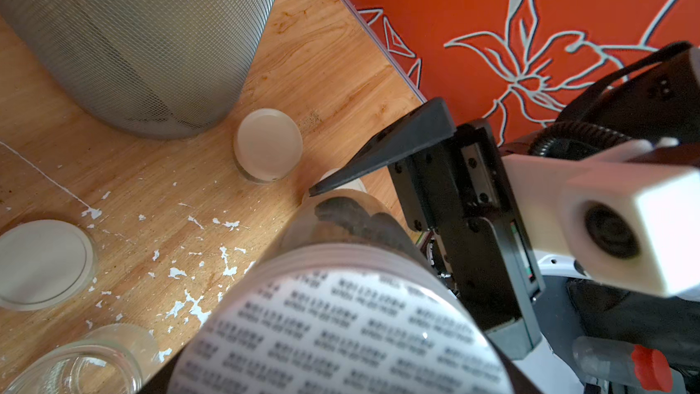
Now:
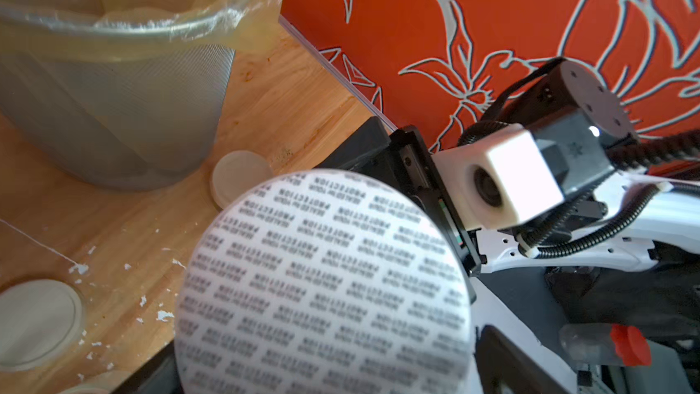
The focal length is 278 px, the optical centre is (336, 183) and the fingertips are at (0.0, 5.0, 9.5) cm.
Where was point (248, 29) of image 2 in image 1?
out of view
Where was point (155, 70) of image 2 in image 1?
out of view
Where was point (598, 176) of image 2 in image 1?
out of view
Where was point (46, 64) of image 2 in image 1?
out of view
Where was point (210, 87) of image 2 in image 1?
[246, 26]
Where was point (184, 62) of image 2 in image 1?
out of view
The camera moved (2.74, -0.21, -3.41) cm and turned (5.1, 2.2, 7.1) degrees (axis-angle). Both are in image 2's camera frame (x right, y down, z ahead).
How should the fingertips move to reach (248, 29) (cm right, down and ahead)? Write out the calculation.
Same point in image 1: out of view, so can't triangulate
Depth ~ 22.5 cm
Right of the camera ~ -7.1 cm
Down from the camera ~ -11.7 cm
From the fingertips = (right, down, depth) - fingertips = (-7.1, -11.7, 22.5) - (0.0, 5.0, 9.5) = (-7.1, -16.7, 13.0) cm
Is that point where the fingertips would close? no
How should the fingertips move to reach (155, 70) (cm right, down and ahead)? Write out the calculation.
Same point in image 1: out of view, so can't triangulate
Depth ~ 21.4 cm
Right of the camera ~ -14.0 cm
Down from the camera ~ -8.2 cm
From the fingertips = (right, down, depth) - fingertips = (-14.0, -8.2, 21.4) - (0.0, 5.0, 9.5) = (-14.0, -13.2, 11.9) cm
Is that point where the fingertips would close? no
